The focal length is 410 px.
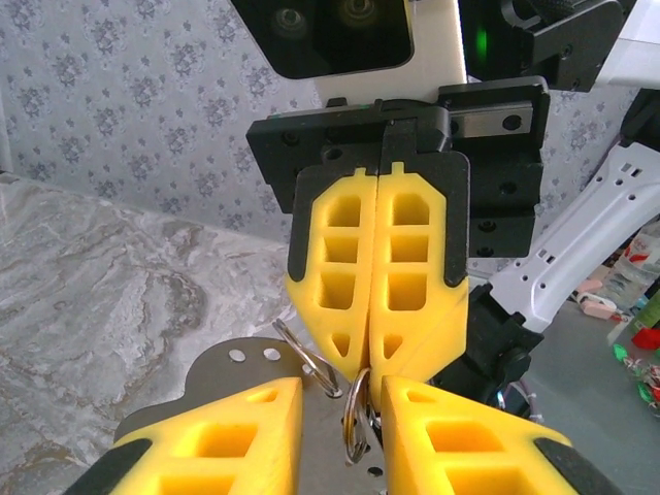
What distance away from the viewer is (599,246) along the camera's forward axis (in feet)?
1.254

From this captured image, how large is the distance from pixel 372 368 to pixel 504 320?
35.5cm

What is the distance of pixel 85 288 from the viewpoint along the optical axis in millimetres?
481

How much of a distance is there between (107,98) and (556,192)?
2.529 ft

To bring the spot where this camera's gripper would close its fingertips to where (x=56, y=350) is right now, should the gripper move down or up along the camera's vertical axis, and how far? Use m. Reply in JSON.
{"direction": "down", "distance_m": 0.068}

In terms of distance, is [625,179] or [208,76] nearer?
[625,179]

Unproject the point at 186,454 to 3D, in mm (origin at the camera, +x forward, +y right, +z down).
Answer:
(63, -23, 32)

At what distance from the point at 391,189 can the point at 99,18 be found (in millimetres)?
667

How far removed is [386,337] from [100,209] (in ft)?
2.093

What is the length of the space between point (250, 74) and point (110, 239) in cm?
31.9

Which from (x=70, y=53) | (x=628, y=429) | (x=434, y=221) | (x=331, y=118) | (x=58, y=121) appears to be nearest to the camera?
(x=434, y=221)

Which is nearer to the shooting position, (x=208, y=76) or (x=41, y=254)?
(x=41, y=254)

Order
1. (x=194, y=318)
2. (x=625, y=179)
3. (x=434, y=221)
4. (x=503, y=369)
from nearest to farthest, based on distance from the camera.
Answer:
(x=434, y=221) → (x=625, y=179) → (x=503, y=369) → (x=194, y=318)

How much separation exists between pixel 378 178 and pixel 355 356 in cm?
5.2

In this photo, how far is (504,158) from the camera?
0.141 meters

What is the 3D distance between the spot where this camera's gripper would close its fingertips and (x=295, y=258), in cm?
4.3

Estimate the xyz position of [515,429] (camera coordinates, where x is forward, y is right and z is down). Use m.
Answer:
(0.066, 0.030, 0.030)

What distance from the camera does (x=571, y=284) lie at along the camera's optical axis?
39.7 cm

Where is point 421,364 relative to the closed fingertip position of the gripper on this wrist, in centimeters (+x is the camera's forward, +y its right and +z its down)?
(1.2, 2.1, -0.5)

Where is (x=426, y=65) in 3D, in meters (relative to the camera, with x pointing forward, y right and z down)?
(0.125, 0.028, -0.057)

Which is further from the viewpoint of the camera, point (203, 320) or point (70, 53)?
point (70, 53)

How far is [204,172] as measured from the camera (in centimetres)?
70.2

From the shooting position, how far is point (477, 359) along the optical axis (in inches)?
16.70

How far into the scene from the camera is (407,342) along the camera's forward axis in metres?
0.102

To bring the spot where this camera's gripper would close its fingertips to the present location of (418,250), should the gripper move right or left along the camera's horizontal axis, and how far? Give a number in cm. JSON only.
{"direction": "right", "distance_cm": 2.2}

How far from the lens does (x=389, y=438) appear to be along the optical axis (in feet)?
0.260

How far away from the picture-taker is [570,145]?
0.666m
